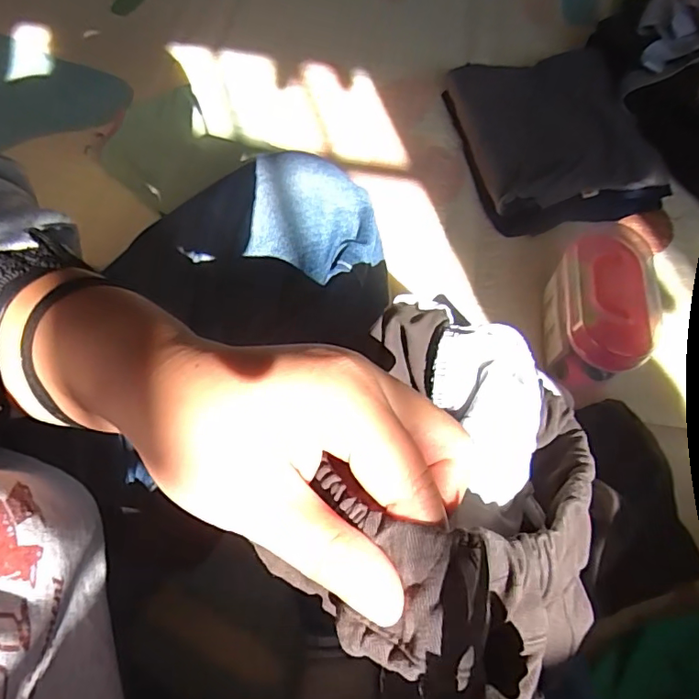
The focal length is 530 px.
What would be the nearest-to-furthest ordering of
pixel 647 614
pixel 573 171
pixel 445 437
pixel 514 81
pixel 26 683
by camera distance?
pixel 445 437 < pixel 26 683 < pixel 647 614 < pixel 573 171 < pixel 514 81

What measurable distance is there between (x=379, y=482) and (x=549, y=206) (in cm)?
54.1

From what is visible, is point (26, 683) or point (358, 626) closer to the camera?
point (358, 626)

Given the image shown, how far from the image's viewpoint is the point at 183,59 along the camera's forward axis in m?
0.759

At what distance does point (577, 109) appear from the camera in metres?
0.642

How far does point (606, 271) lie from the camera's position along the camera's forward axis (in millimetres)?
481

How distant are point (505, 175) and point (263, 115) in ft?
1.173

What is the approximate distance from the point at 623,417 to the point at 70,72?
0.807 metres

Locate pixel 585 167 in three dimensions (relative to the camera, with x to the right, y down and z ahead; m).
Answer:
(0.266, -0.205, 0.594)

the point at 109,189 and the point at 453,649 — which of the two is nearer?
the point at 453,649

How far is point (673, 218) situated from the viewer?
24.77 inches

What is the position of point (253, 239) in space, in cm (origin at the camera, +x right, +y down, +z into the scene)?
(-6.1, -7.0, 33.8)

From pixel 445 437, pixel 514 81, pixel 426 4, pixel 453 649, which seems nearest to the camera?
pixel 453 649

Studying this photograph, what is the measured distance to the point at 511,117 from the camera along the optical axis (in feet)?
2.137

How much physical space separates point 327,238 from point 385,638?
0.836 feet

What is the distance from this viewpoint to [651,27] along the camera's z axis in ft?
2.061

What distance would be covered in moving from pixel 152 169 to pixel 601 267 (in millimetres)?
503

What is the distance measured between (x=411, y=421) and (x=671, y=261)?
0.574m

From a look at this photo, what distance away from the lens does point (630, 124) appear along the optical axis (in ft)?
2.028

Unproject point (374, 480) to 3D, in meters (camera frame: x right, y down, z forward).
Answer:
(0.007, 0.037, 0.151)

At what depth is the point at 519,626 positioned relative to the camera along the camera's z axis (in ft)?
0.587

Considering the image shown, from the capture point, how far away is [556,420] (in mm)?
240
